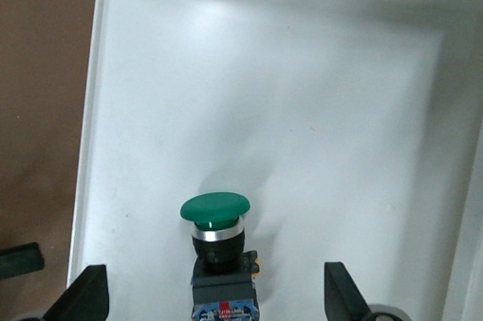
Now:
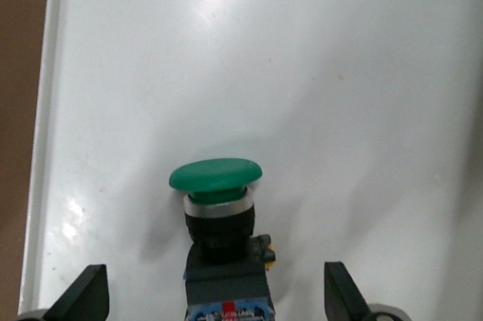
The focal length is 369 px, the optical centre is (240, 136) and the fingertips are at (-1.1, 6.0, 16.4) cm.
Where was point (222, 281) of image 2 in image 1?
[220, 287]
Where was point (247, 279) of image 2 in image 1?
[238, 286]
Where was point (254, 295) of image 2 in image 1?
[244, 298]
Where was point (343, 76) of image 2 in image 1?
[314, 128]
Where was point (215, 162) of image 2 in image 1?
[215, 197]
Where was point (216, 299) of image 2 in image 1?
[215, 300]
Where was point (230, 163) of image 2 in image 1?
[226, 198]
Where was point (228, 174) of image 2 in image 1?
[224, 209]
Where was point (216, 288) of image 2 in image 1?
[215, 292]
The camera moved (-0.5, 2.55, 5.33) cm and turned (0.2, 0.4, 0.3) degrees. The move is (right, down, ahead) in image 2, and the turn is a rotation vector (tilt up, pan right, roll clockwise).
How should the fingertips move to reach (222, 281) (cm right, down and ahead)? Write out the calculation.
In image 1: (220, 287)
Lens distortion: small
With the camera's turn undone = (220, 287) rotated by (-0.2, -0.4, -0.3) degrees = (218, 289)
Shift in y = 289 − 281 = 8 px, too small to triangulate
Depth ≈ 15.2 cm
Right of the camera = (x − centre x) × depth / focal length = (222 − 240) × 15.2 / 369 = -0.7 cm
Down from the camera = (y − centre y) × depth / focal length = (281 − 136) × 15.2 / 369 = 6.0 cm
From the fingertips = (right, down, depth) − fingertips = (-0.7, 6.0, 15.2) − (-1.1, 6.0, 16.4) = (0.4, 0.0, -1.2) cm
If I closed now, would that point be between the fingertips? yes
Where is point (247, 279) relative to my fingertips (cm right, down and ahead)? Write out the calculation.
In image 1: (238, 286)
Lens distortion: small
With the camera's turn undone = (238, 286) rotated by (-0.2, -0.4, -0.3) degrees = (236, 288)
Shift in x = 236 − 247 = -11 px
Pixels from centre = 236 − 240 = -4 px
Depth = (focal length × move right − pixels from centre × move ahead) / shift = (369 × (-0.5) − (-4) × 5.33) / (-11) = (-184.5 − (-21.32)) / (-11) = -163.18 / (-11) = 14.8 cm
Right of the camera = (x − centre x) × depth / focal length = (247 − 240) × 14.8 / 369 = 0.3 cm
Down from the camera = (y − centre y) × depth / focal length = (279 − 136) × 14.8 / 369 = 5.7 cm
From the fingertips = (right, down, depth) − fingertips = (0.3, 5.7, 14.8) − (-1.1, 6.0, 16.4) = (1.4, -0.3, -1.6) cm
If I closed now, would that point be between the fingertips? yes
